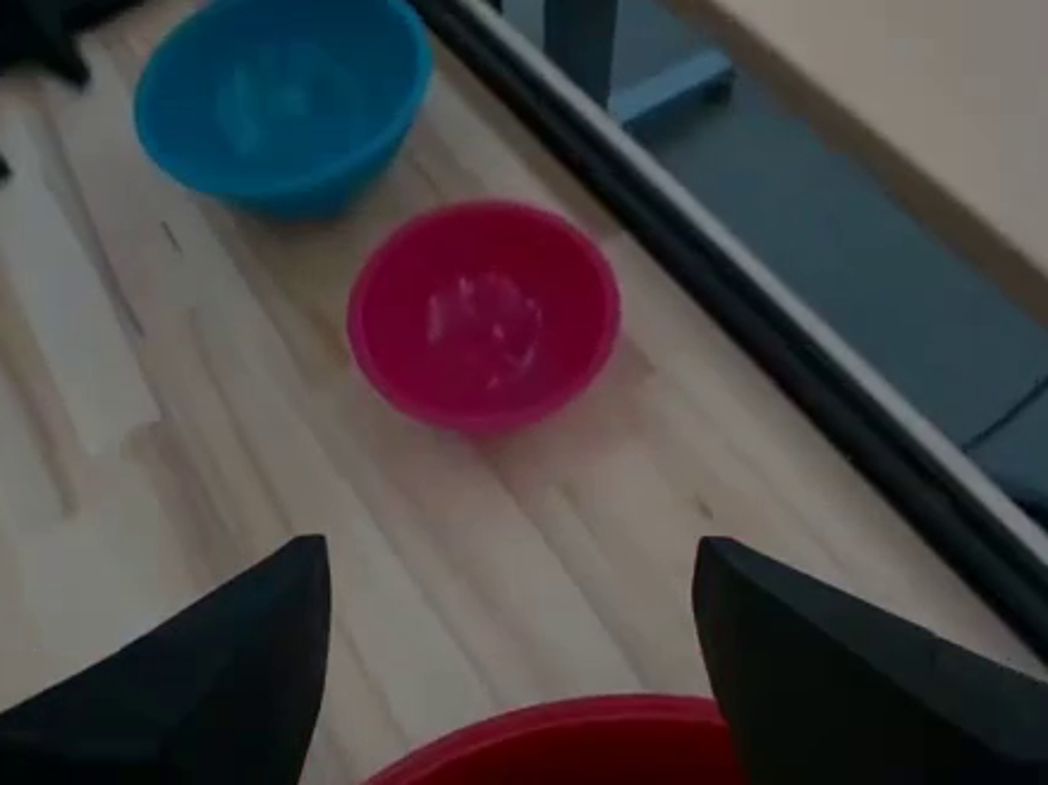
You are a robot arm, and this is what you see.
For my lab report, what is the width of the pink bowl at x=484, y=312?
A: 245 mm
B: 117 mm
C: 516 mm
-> B
